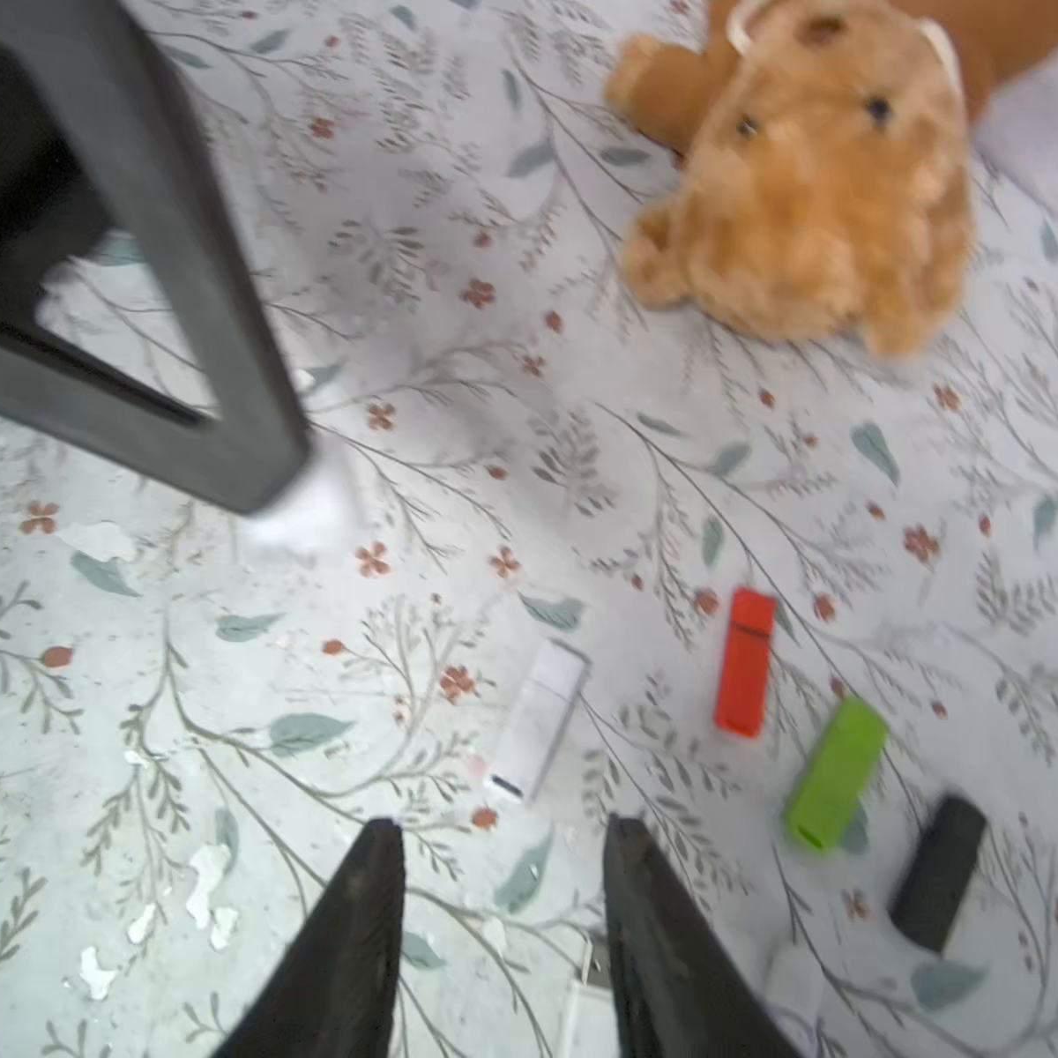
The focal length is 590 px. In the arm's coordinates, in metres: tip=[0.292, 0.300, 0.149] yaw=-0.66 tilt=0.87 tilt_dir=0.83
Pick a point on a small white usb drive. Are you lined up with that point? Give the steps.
Small white usb drive: at (548, 692)
Spot straight below the gripper: (473, 816)
Offset right in the image ≈ 0.027 m
Offset up in the image ≈ 0.041 m
Image right, in the arm's axes = (cos(yaw), sin(yaw)) = (cos(-0.66), sin(-0.66)) = (0.790, -0.613)
Image up, in the arm's axes = (-sin(yaw), cos(yaw)) = (0.613, 0.790)
Move = offset right * image right + offset up * image up = 0.027 * (0.790, -0.613) + 0.041 * (0.613, 0.790) = (0.046, 0.016) m
New position = tip + move = (0.292, 0.300) + (0.046, 0.016) = (0.338, 0.316) m
Distance to move = sqrt(0.046^2 + 0.016^2) = 0.049 m
Lined up (within 0.02 m)? 0.049 >= 0.02, so no
